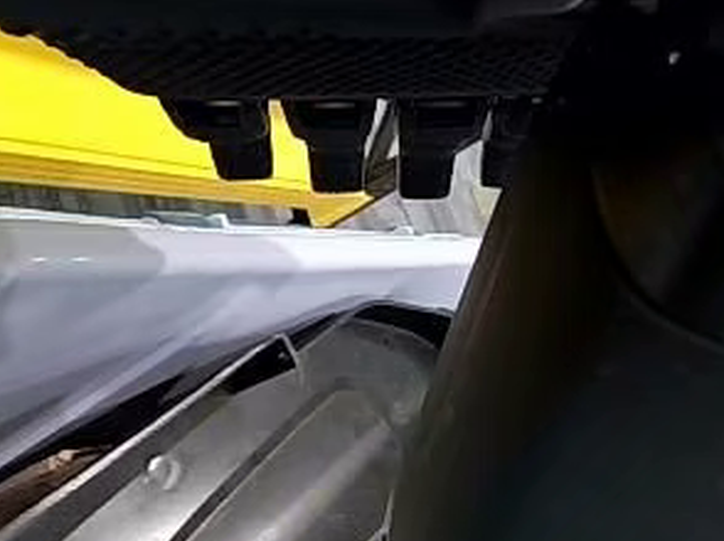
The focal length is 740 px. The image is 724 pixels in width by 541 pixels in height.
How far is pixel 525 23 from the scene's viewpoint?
0.063 m

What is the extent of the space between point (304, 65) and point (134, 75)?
0.020 metres

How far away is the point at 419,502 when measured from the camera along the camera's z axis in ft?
0.272

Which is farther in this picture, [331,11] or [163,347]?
[163,347]

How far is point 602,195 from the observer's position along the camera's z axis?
0.061 m

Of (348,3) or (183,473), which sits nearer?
(348,3)

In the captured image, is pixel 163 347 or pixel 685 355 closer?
pixel 685 355

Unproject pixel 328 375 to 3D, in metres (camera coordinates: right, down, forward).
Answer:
(-0.014, 0.048, 0.341)

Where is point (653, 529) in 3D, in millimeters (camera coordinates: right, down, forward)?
(27, 24, 67)

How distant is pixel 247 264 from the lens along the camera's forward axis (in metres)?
0.272

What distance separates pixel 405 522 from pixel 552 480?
24 millimetres

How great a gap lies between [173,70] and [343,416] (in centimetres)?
27.0

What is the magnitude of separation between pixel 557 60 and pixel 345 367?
28.8cm

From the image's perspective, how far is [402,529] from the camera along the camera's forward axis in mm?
86

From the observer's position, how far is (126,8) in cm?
6.2

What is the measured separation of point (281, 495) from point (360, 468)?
0.042m

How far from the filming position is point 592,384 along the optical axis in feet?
0.208

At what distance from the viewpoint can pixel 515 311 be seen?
6.9cm

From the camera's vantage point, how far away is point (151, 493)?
0.936 ft

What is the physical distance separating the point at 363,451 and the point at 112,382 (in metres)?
0.112

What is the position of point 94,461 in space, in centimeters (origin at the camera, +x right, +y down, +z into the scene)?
(-9.9, 7.1, 28.5)
